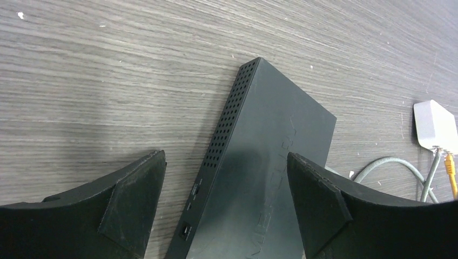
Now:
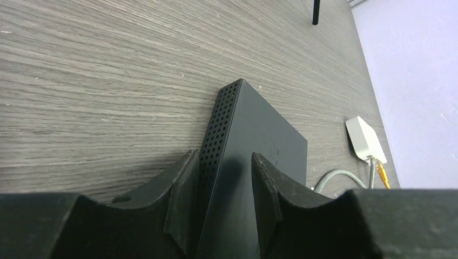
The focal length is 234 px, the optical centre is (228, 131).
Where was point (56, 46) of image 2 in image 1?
[134, 34]
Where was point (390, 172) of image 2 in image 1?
out of view
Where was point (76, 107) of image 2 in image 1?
[145, 83]
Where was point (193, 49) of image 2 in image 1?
[246, 30]
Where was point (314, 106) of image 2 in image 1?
[374, 88]
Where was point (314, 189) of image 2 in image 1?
[356, 174]
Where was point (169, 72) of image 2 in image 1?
[221, 53]
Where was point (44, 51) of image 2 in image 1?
[125, 39]
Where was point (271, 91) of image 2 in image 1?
[323, 72]
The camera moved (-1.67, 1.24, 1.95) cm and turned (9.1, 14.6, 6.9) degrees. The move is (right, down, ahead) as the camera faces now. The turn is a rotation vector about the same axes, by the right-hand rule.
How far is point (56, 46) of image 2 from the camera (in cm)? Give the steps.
Match in image 1: (134, 34)
Lens distortion: small
With the camera's turn undone = (134, 34) rotated by (-9.1, -14.6, -6.9) degrees = (52, 81)
Shift in y = 81 − 46 = 35 px
Pixels from centre = 81 − 131 = -50 px
Depth = (focal length × move down − pixels from centre × move ahead) ÷ shift = (234 × 1.24 − (-50) × 1.95) ÷ 35 = (290.16 − (-97.5)) ÷ 35 = 387.66 ÷ 35 = 11.1 cm
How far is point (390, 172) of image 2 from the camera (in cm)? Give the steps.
Match in image 1: out of view, so can't triangulate
Estimated depth ≈ 56.9 cm
